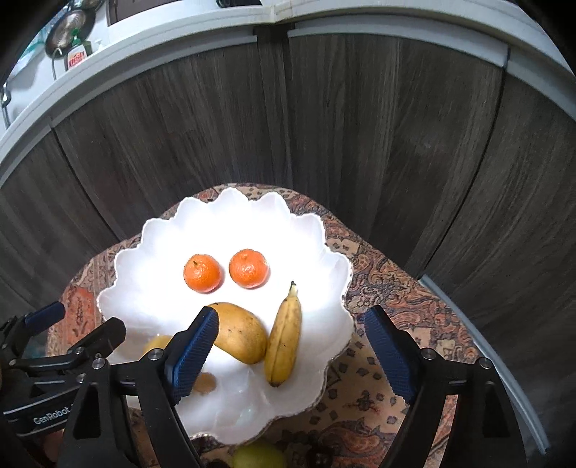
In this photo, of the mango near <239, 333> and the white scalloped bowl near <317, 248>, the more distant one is the white scalloped bowl.
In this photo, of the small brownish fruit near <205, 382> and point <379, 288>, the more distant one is point <379, 288>.
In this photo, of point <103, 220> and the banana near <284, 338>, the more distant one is point <103, 220>.
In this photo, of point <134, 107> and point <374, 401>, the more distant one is point <134, 107>.
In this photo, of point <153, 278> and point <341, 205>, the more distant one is point <341, 205>.
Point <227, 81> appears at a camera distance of 30.9 cm.
